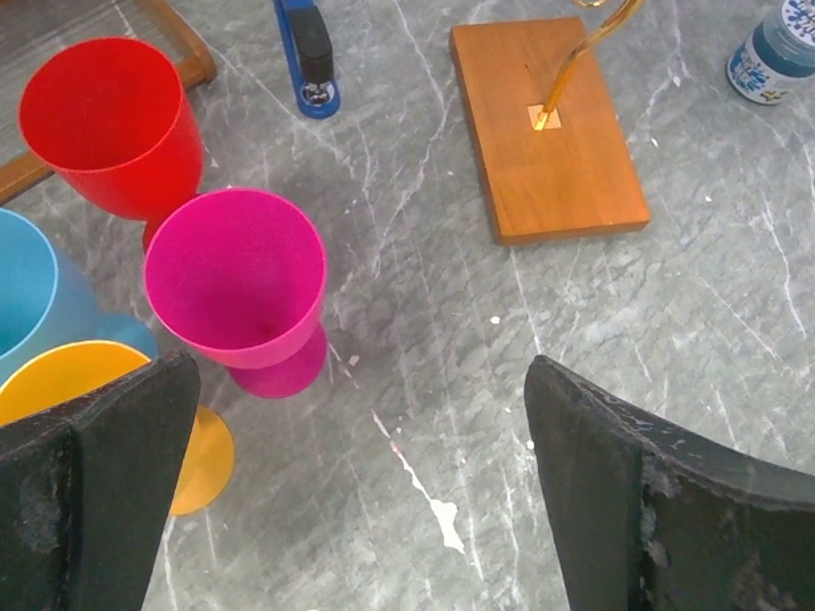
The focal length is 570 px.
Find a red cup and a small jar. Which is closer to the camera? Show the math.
Red cup: pixel (105, 114), depth ≈ 33.6 cm
Small jar: pixel (803, 33), depth ≈ 46.3 cm
Comparison: 33.6 < 46.3
Closer: red cup
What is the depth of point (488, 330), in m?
0.437
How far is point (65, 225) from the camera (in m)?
0.443
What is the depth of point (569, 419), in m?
0.115
